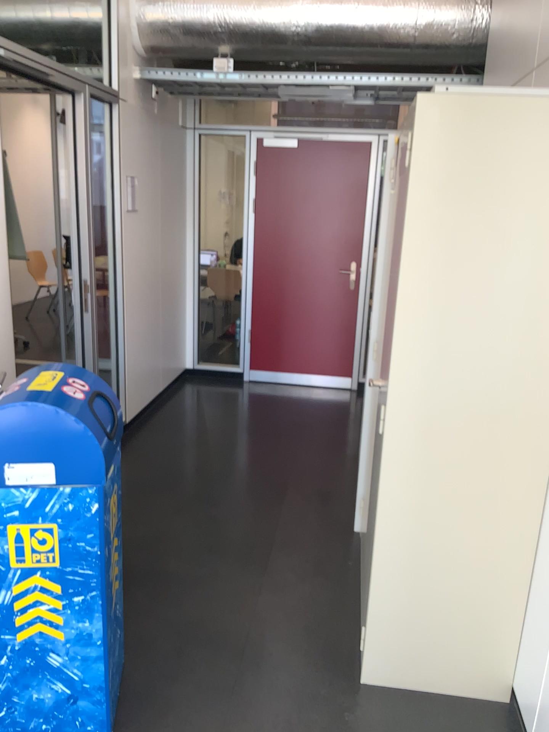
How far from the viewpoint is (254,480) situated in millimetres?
3619

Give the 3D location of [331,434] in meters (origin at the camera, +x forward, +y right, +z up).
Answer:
(4.41, 0.40, -0.51)

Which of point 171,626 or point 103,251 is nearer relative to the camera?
point 171,626

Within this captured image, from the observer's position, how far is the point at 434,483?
193 cm

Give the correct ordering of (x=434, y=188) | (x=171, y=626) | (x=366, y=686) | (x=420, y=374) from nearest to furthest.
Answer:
(x=434, y=188) → (x=420, y=374) → (x=366, y=686) → (x=171, y=626)

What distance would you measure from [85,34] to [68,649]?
3.58 metres

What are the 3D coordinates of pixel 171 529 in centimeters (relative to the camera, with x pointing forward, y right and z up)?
(305, -51, -82)

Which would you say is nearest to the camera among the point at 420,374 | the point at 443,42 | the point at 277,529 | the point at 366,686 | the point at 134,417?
the point at 420,374

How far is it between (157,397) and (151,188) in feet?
5.21

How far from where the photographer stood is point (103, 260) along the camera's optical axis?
12.8 feet

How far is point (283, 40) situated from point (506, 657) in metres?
3.49

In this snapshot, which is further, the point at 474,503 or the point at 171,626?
the point at 171,626

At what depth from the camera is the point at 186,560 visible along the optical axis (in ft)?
9.15

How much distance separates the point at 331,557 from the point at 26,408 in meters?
1.75

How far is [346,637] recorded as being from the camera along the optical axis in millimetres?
2342

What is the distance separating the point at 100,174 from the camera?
12.4 feet

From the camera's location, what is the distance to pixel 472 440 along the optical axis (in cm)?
188

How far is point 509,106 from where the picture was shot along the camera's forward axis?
1633 millimetres

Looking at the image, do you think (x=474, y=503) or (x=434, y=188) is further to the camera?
(x=474, y=503)

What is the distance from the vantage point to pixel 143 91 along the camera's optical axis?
421 cm

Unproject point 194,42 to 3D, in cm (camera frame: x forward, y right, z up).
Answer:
(390, -51, 203)

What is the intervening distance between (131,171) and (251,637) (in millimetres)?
3024

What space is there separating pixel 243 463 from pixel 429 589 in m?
1.97
